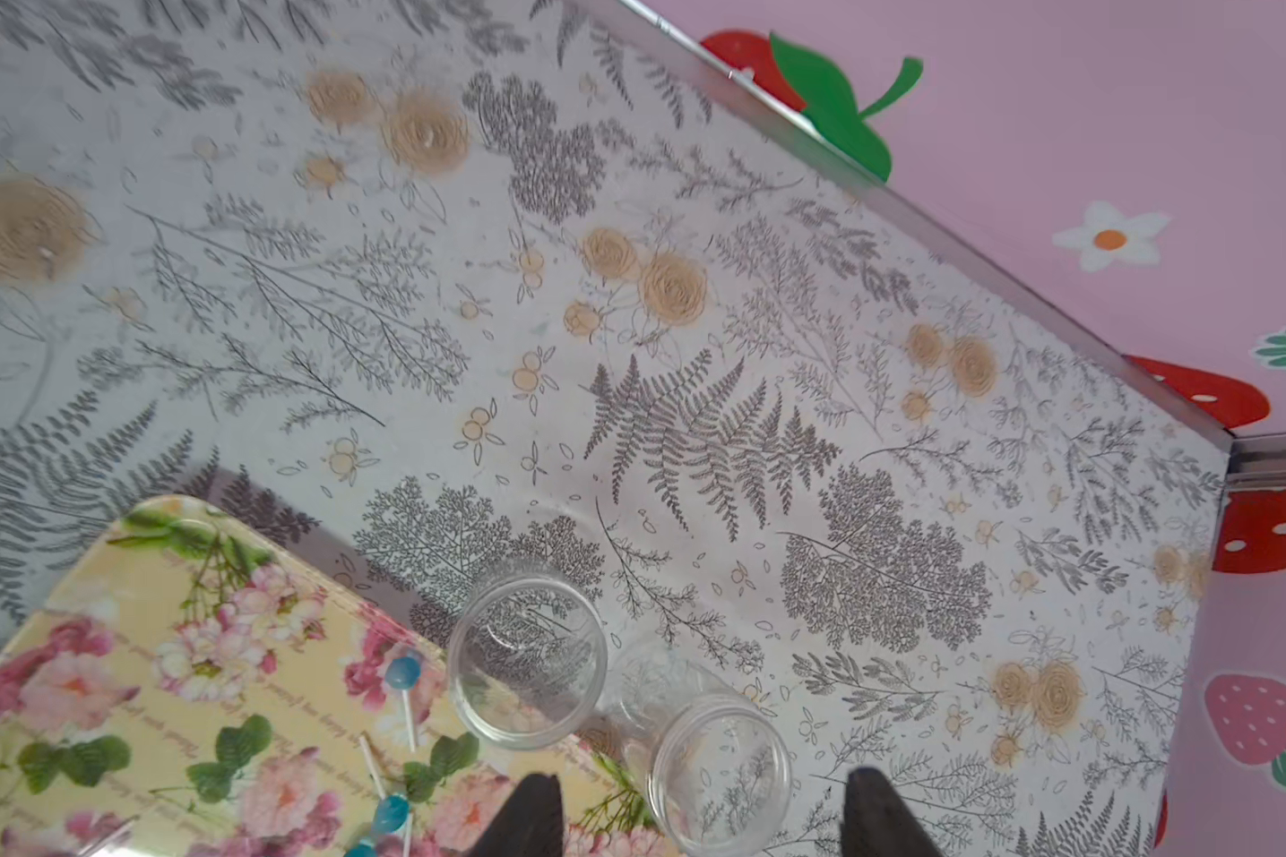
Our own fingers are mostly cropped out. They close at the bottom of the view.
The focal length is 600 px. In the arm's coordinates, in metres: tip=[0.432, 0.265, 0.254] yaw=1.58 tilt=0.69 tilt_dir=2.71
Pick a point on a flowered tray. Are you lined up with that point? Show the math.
Flowered tray: pixel (179, 698)
Spot straight below the gripper: (550, 639)
Error right in the image ~ -0.158 m
Error up in the image ~ -0.021 m
Image right, in the arm's axes = (cos(yaw), sin(yaw)) = (cos(1.58), sin(1.58)) = (-0.009, 1.000)
Image up, in the arm's axes = (-sin(yaw), cos(yaw)) = (-1.000, -0.009)
Move = error right * image right + error up * image up = -0.158 * (-0.009, 1.000) + (-0.021) * (-1.000, -0.009) = (0.022, -0.158) m
Target = tip + move = (0.432, 0.265) + (0.022, -0.158) = (0.454, 0.107) m
Distance to move = sqrt(0.022**2 + (-0.158)**2) = 0.160 m
Lined up (within 0.02 m)? 0.160 >= 0.02, so no
